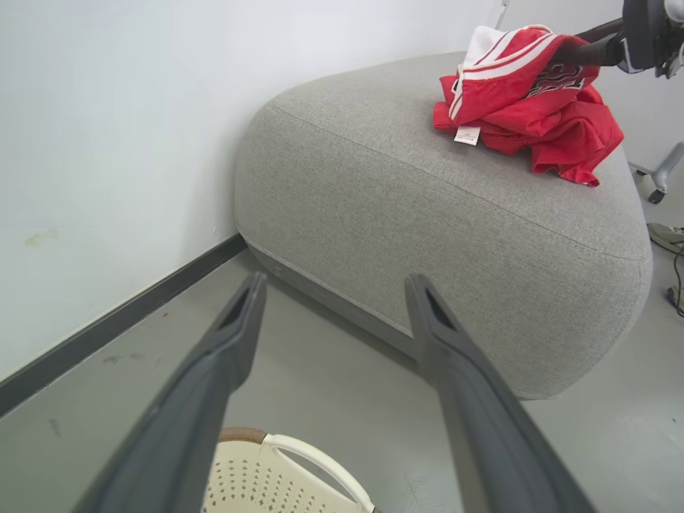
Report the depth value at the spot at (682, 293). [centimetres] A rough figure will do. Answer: 87cm.
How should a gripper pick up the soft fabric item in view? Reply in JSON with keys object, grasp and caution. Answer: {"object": "red and white garment", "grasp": "pinch a raised fold of the fabric and lift slowly", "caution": "avoid snagging the fabric or pulling on the white tag"}
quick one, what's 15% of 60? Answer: 15% of 60 is 9.
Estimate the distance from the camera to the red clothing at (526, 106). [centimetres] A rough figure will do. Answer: 38cm.
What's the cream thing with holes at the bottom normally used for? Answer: It's a basket, normally used for holding or carrying things such as laundry.
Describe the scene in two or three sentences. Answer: A red and white garment lies crumpled on a rounded grey upholstered seat next to a white wall, with a dark gripper reaching in at the upper right. Part of a cream perforated basket shows at the bottom, on a grey floor. Two blurry dark gripper fingers extend into the foreground.
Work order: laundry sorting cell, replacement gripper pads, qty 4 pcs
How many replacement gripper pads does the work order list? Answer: 4 pcs
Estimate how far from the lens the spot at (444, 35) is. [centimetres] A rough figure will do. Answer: 103cm.
